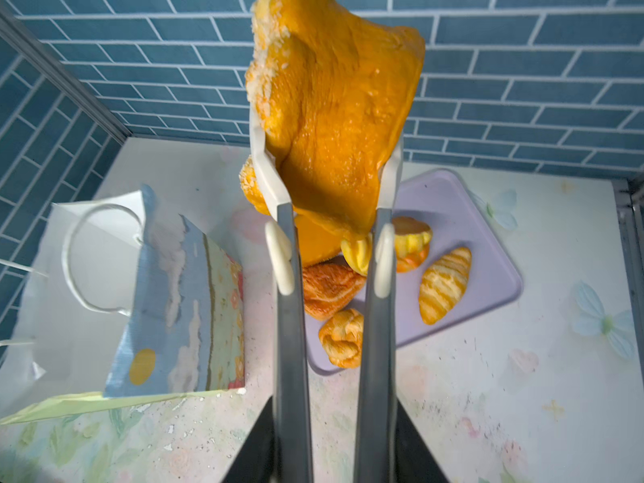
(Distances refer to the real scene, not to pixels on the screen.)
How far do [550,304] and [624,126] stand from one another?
11.10 inches

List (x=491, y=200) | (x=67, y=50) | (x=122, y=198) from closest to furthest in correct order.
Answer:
(x=122, y=198), (x=491, y=200), (x=67, y=50)

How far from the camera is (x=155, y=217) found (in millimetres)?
307

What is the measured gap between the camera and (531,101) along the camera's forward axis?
0.422 m

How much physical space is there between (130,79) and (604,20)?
809mm

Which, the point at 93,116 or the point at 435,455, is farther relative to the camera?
the point at 93,116

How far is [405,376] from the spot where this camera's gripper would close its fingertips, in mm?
394

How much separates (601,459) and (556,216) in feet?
1.169

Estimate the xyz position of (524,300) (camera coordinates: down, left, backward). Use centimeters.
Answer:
(9.4, -34.1, -44.5)

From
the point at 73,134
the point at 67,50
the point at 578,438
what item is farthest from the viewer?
the point at 73,134

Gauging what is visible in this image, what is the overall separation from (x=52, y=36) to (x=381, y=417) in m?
0.855

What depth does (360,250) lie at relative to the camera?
0.429 metres

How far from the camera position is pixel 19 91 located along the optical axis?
0.594 metres

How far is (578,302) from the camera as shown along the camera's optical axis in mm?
431

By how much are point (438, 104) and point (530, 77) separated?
4.90 inches

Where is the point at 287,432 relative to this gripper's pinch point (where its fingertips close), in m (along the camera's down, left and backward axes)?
(-0.011, 0.010, 0.027)

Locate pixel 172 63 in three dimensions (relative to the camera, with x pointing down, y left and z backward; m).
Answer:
(-0.321, 0.289, -0.550)

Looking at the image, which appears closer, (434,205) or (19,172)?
(434,205)

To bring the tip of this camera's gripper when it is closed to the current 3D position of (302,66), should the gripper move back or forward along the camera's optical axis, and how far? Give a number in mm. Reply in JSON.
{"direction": "forward", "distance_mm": 29}

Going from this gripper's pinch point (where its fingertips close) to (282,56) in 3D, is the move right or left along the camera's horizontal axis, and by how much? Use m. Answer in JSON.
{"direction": "left", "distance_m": 0.018}

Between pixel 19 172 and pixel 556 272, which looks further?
pixel 19 172

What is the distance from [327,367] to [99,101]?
0.814m

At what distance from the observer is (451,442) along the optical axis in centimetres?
38.7

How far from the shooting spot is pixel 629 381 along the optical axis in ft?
1.244

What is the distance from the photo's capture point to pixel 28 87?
1.994 feet

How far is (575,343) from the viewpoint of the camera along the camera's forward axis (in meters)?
0.409

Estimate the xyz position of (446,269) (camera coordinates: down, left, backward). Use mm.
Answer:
(43, -203, -438)
